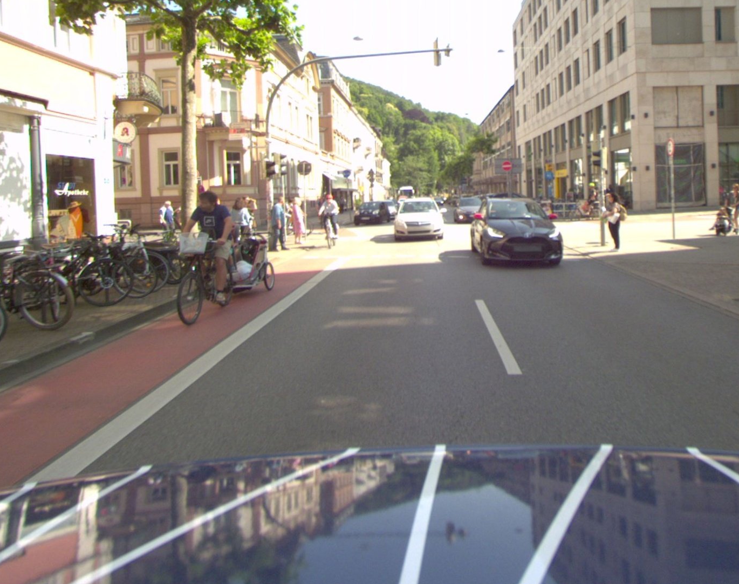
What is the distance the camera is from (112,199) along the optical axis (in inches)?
656

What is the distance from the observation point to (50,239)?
1541cm

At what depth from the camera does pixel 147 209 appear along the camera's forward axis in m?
30.6

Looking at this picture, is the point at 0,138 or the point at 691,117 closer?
the point at 0,138

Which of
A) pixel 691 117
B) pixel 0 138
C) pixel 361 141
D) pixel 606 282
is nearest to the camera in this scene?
pixel 606 282

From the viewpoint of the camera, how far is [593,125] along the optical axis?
3578 cm

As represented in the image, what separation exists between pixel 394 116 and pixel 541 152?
19.1 meters

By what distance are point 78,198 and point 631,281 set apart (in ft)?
49.1

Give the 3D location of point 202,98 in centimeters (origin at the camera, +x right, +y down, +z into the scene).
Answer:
(-946, -1128, 2874)

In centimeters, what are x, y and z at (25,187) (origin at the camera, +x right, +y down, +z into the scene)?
(-861, -279, 1374)

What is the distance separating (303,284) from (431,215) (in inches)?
310

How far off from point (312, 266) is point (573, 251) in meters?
7.21

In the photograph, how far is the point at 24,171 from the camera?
13682 mm

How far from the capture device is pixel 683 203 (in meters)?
27.9

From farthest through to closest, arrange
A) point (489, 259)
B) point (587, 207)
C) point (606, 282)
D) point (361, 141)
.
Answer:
point (361, 141), point (587, 207), point (489, 259), point (606, 282)

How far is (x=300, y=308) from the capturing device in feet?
26.6

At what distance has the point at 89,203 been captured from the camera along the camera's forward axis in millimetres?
16054

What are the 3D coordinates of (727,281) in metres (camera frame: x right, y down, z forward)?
(6.36, -0.11, 7.94)

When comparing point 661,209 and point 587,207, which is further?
point 661,209

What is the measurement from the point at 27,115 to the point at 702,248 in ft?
59.0

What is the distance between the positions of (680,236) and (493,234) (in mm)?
9372

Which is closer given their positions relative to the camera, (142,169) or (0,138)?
(0,138)

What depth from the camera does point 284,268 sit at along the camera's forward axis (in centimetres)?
1313
